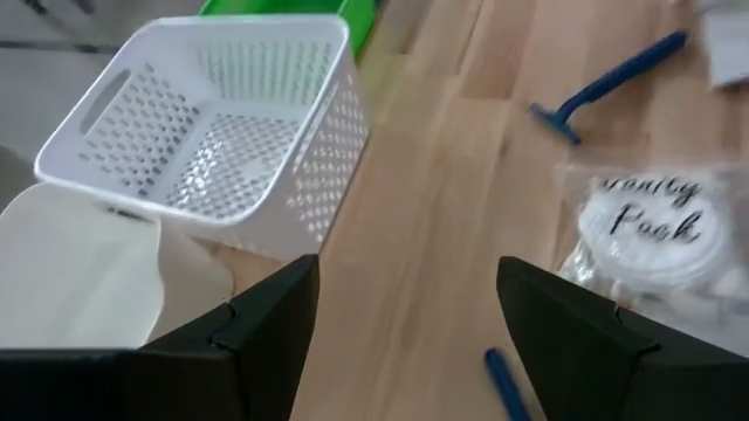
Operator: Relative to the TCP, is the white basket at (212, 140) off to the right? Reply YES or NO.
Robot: NO
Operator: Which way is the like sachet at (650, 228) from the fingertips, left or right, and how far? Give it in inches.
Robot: About 4.6 inches to the right, I think.
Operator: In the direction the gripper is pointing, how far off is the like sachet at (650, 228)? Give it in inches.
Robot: 2.7 inches forward.
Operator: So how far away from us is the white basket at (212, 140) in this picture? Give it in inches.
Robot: Approximately 13.1 inches.
